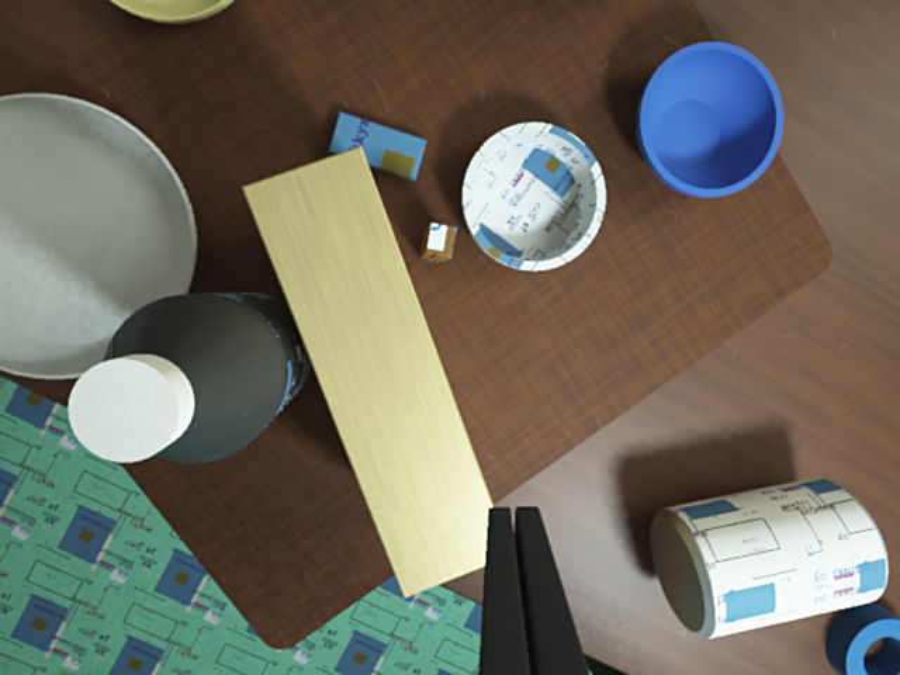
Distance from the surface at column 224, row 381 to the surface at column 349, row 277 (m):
0.070 meters
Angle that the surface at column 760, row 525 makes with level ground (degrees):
55 degrees
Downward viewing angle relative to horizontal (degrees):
82 degrees
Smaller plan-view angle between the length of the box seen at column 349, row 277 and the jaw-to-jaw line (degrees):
71 degrees
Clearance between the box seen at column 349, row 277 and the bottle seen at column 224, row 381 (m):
0.008 meters
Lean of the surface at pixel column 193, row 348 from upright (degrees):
28 degrees
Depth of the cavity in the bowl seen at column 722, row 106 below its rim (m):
0.026 meters
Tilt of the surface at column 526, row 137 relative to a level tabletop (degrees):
81 degrees
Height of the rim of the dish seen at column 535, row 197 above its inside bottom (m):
0.022 meters
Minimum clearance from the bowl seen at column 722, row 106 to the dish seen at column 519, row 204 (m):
0.027 meters
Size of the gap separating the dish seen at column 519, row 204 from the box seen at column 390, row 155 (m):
0.028 meters
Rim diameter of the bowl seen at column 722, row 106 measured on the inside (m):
0.079 meters
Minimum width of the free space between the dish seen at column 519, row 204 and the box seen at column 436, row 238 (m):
0.011 meters
